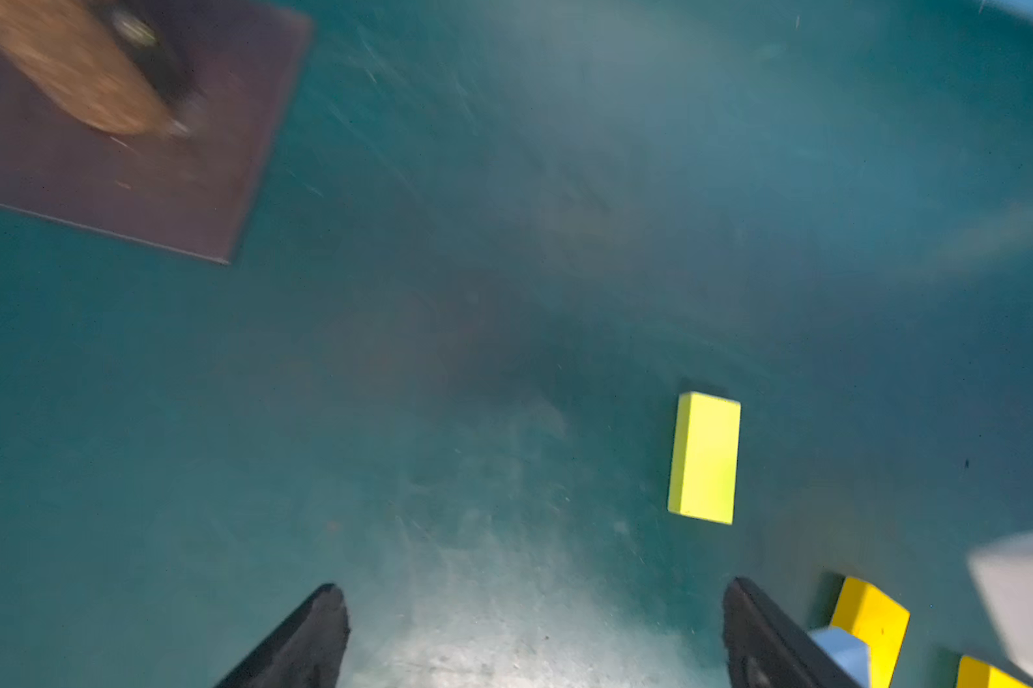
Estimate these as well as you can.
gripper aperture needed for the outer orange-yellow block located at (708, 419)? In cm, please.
3.2 centimetres
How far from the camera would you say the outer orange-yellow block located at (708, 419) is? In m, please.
0.228 metres
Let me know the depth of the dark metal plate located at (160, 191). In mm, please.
212 millimetres
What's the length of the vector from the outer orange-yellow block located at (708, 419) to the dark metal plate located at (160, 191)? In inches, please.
11.5 inches
